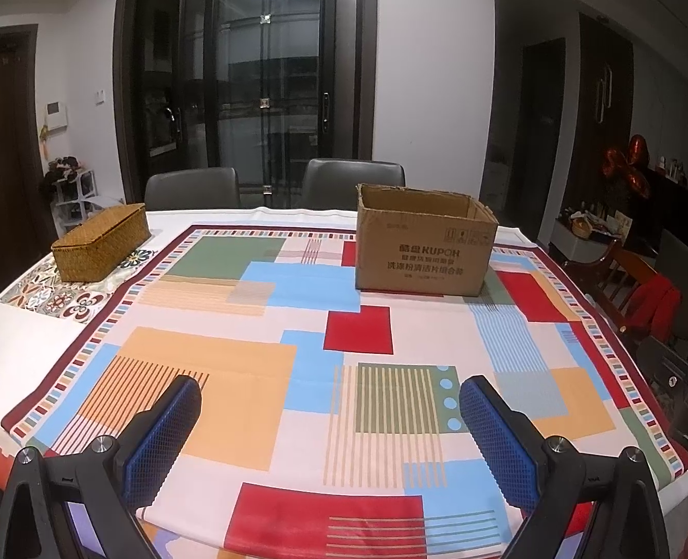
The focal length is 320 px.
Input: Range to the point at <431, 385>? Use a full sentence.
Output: The z-distance from the camera to the point at <431, 385> is 372 mm.
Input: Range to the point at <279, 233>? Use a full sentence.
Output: The z-distance from the camera to the point at <279, 233> is 765 mm.
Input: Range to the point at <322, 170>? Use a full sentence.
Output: The z-distance from the camera to the point at <322, 170> is 1120 mm.
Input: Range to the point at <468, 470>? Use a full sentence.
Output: The z-distance from the camera to the point at <468, 470> is 267 mm.
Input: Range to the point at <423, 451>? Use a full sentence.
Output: The z-distance from the camera to the point at <423, 451> is 291 mm.
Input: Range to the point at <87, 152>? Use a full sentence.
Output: The z-distance from the camera to the point at <87, 152> is 1500 mm.
